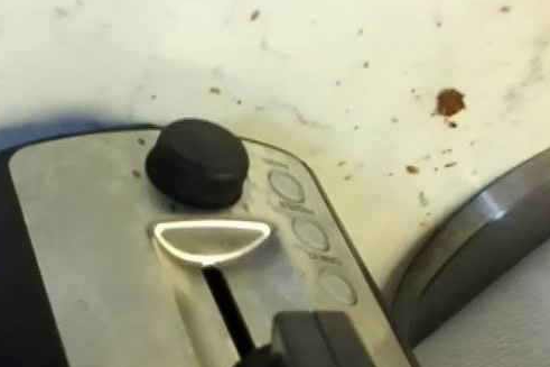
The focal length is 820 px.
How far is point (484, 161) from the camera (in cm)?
33.5
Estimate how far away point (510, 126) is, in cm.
32.2
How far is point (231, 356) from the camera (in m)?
0.20
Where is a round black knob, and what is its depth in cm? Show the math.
Pixel: (197, 162)
Edges: (151, 150), (246, 176)
Size in the image = sqrt((246 - 151)^2 + (176 - 150)^2) = 98 px
Actual size: about 2.7 cm
Distance = focal length * actual size / size in the image = 820 * 2.7 / 98 = 22.6 cm
